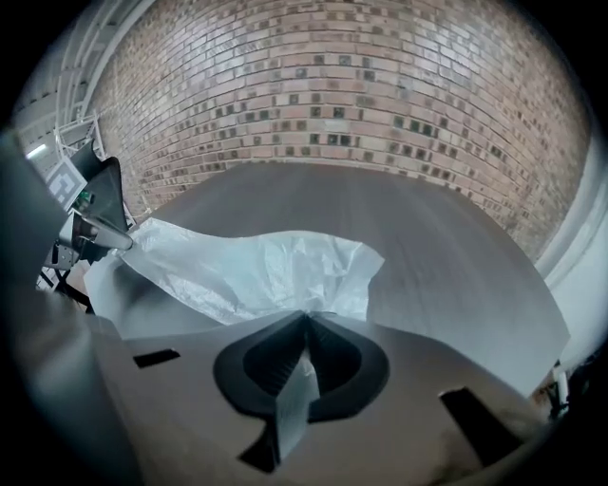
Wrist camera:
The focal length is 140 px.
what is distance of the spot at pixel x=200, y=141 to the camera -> Approximately 638 mm
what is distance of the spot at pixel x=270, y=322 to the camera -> Approximately 78 mm
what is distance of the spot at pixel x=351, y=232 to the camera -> Approximately 222 mm
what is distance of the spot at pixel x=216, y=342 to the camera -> Approximately 52 mm
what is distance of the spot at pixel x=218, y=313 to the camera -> Approximately 130 mm
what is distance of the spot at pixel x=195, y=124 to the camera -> Approximately 572 mm
